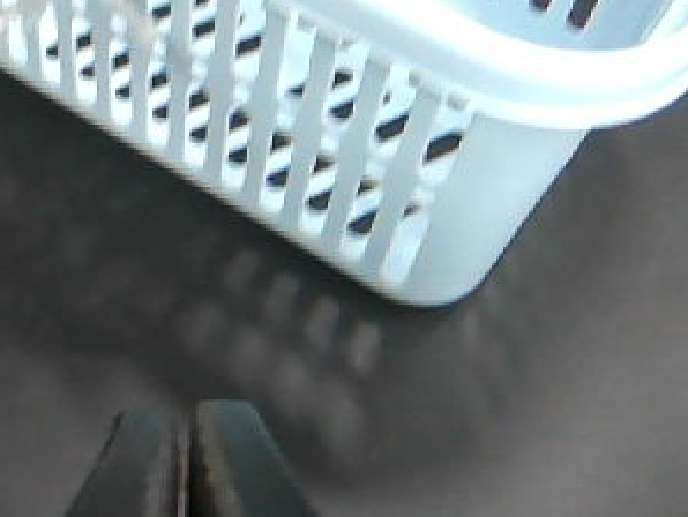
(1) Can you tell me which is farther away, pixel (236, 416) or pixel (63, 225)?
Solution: pixel (63, 225)
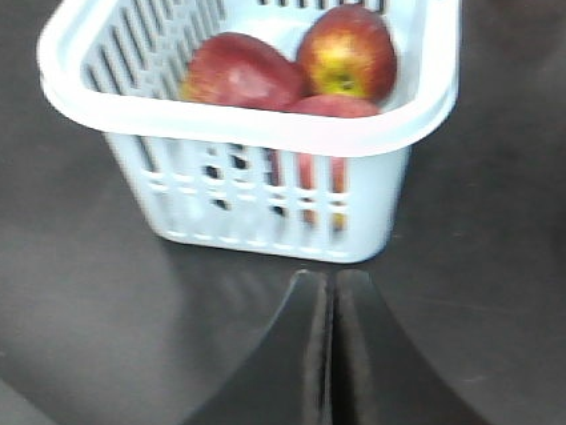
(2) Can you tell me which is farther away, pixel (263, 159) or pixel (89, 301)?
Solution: pixel (89, 301)
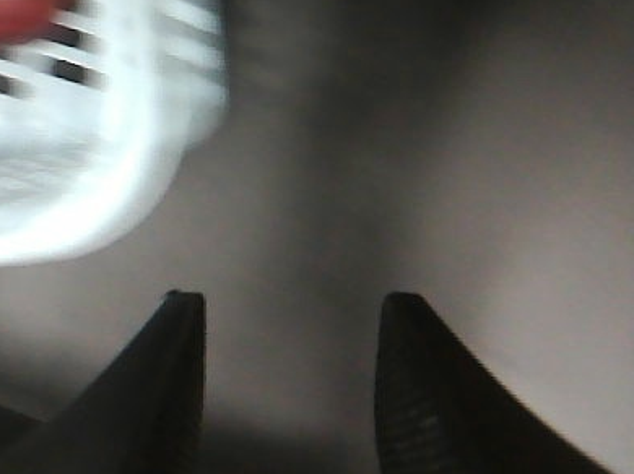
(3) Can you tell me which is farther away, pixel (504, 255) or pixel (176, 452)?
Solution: pixel (504, 255)
